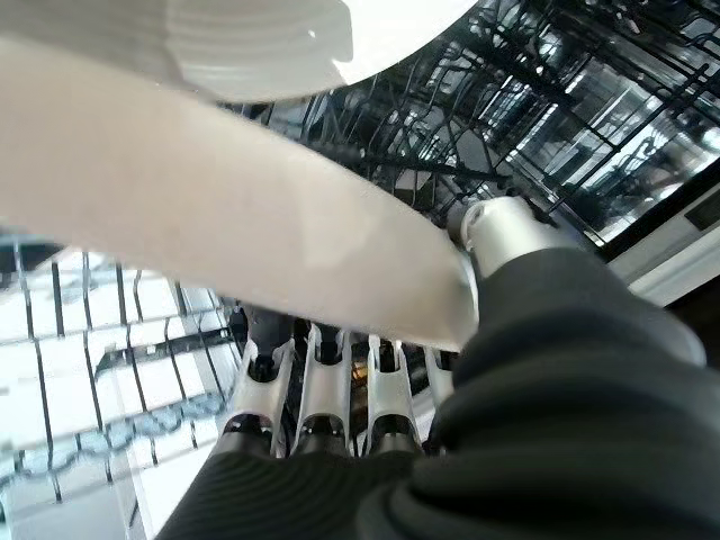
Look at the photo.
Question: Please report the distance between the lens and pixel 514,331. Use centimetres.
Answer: Estimated at 5.4 centimetres.

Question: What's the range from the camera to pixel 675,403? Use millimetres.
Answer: Roughly 42 millimetres from the viewpoint.

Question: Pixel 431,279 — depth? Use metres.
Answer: That's 0.083 metres.

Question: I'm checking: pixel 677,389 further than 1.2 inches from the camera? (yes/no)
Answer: yes

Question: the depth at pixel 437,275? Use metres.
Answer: 0.083 metres from the camera.

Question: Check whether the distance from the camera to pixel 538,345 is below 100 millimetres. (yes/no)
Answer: yes

